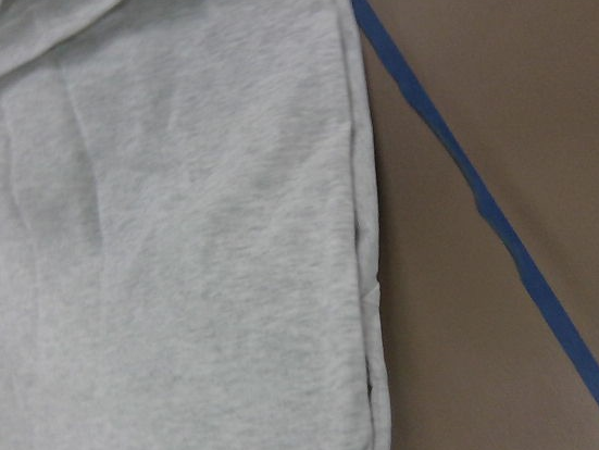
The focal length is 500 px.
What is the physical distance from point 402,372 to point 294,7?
187 mm

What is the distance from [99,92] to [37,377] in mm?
156

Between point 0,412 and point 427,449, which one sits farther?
point 0,412

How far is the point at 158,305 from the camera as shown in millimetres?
261

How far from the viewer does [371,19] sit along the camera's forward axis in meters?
0.24

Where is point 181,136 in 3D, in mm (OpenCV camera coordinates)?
(-60, -45, 258)

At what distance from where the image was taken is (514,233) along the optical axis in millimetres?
236

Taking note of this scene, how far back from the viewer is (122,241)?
0.26 meters

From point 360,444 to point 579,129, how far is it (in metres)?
0.17

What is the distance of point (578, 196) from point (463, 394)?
0.358ft

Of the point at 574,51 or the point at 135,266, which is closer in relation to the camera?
the point at 574,51

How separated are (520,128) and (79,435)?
0.27 m

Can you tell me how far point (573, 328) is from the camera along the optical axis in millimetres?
234

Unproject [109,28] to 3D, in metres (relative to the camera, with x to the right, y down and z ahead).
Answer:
(-0.097, -0.100, 0.261)

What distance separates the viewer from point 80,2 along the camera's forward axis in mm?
263

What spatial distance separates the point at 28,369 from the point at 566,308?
279mm

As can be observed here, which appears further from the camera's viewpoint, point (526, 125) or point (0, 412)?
point (0, 412)

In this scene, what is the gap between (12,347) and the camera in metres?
0.28

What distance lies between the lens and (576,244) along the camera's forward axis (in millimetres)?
232

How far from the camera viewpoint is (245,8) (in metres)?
0.25

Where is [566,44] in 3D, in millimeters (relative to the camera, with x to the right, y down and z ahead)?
(123, -83, 229)
